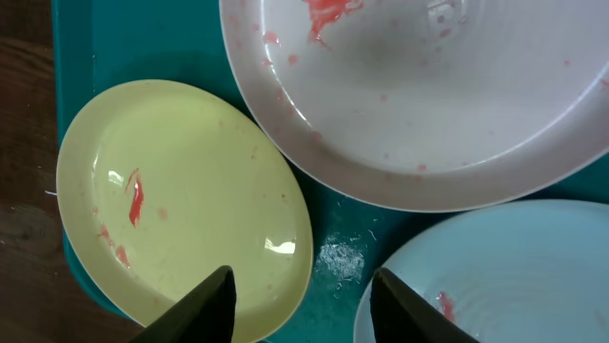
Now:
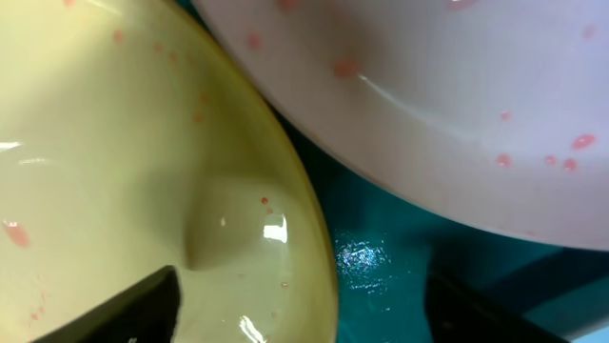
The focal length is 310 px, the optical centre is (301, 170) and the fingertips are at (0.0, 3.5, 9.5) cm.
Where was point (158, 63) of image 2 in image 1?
[237, 134]
